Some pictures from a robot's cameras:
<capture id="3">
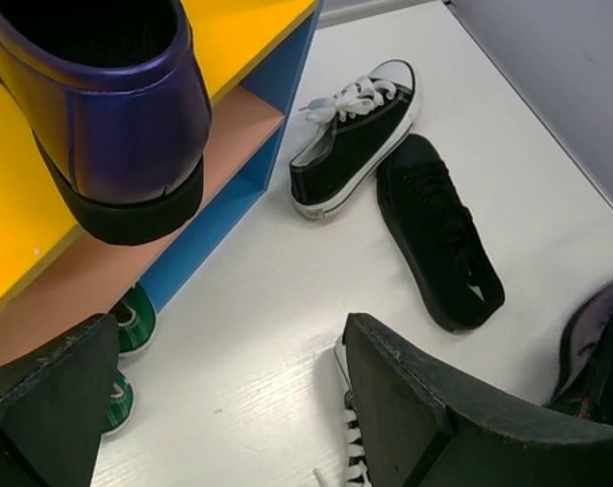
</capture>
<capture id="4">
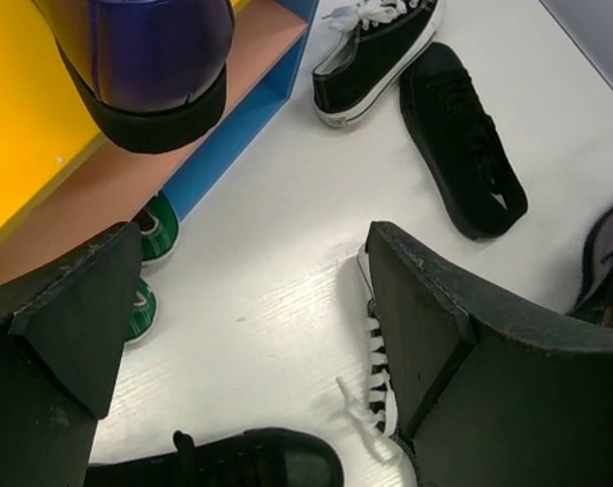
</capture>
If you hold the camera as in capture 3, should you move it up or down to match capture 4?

Down

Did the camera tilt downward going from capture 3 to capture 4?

Yes

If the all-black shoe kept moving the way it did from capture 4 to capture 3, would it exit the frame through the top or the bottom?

The bottom

